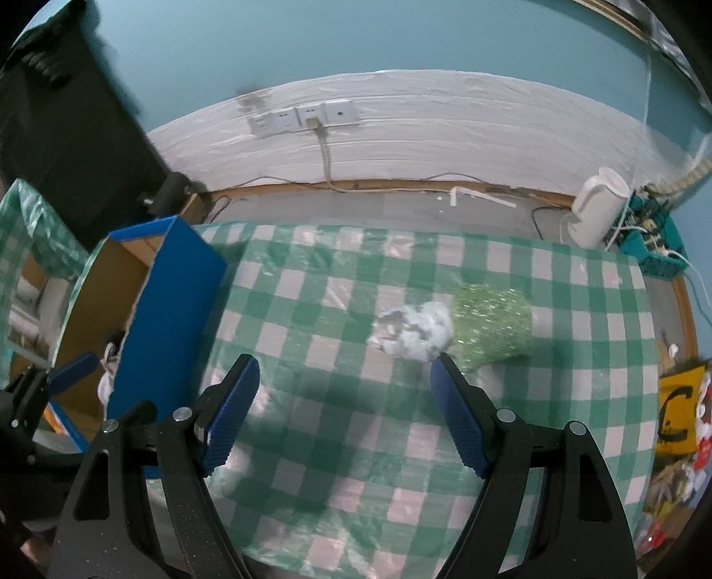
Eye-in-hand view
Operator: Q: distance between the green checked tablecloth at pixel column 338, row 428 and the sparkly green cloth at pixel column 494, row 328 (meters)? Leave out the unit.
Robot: 0.181
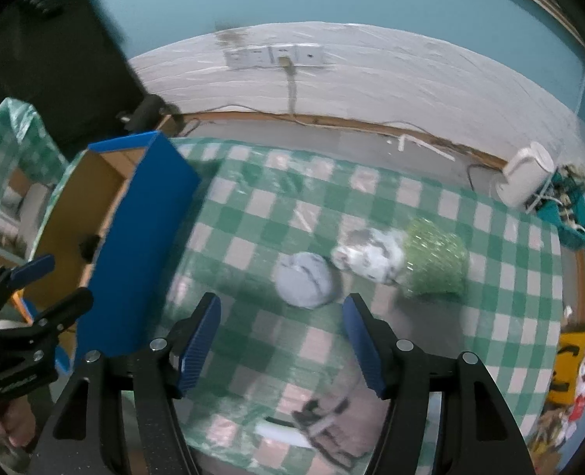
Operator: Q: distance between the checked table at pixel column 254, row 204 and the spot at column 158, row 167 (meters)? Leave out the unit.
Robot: 0.131
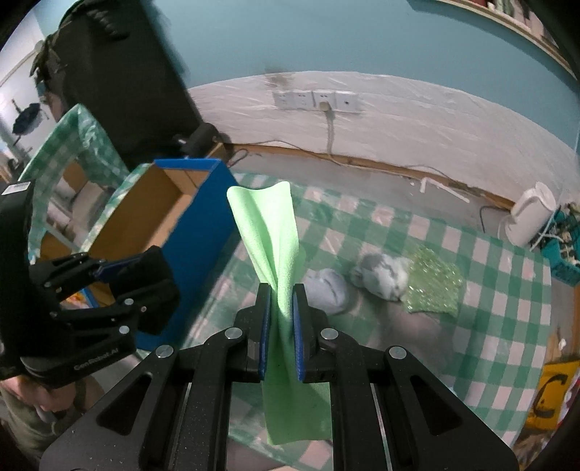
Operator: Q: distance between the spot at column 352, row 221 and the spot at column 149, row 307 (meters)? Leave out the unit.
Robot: 0.290
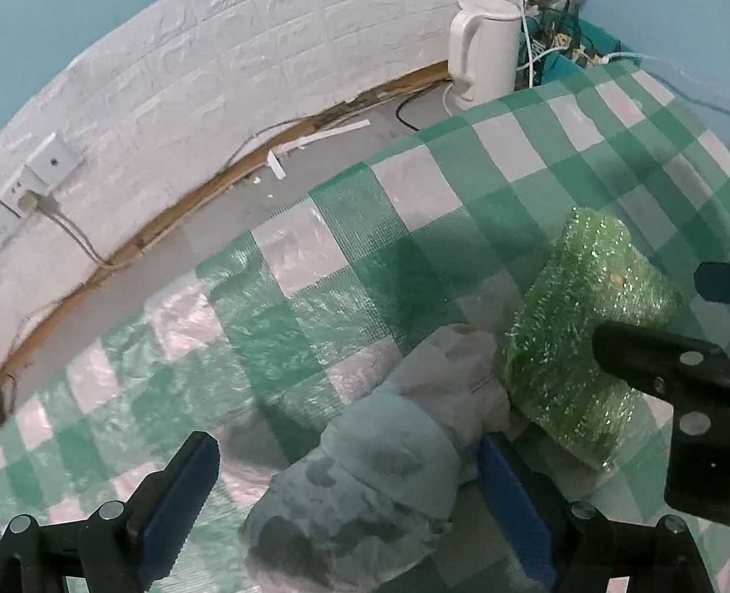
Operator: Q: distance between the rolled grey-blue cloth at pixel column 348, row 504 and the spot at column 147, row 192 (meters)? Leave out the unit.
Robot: 0.707
